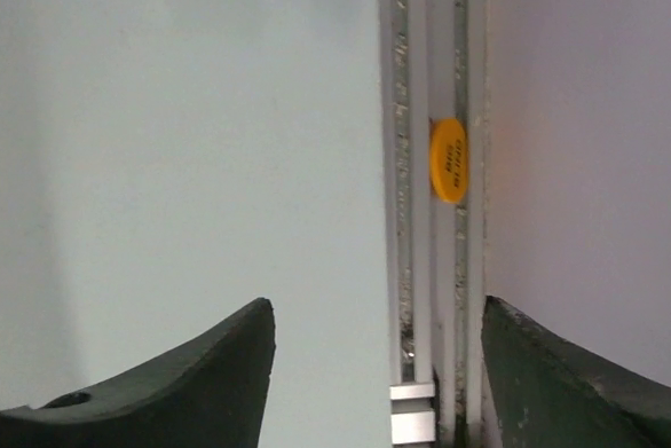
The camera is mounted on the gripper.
The yellow button — how far ahead of the fingertips along the approach axis? Roughly is fine. Reply in plain English. -> The fingertips would come level with the yellow button after a forward move of 14 cm.
Sideways adjustment for the yellow button? Roughly is fine. Reply in plain English. -> The lateral offset of the yellow button from the gripper fingertips is 4 cm to the right.
